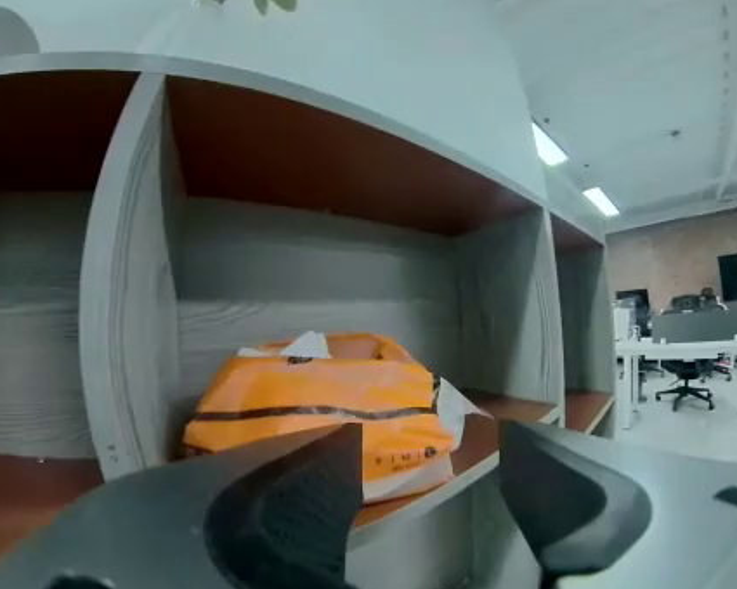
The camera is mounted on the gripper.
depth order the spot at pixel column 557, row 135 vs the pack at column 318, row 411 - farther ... The spot at pixel column 557, row 135.
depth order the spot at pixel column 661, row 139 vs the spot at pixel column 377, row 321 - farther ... The spot at pixel column 661, row 139.
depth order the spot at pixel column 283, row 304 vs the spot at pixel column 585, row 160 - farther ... The spot at pixel column 585, row 160.
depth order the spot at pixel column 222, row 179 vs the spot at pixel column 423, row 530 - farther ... The spot at pixel column 423, row 530.
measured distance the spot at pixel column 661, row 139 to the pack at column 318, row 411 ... 353.2 cm.
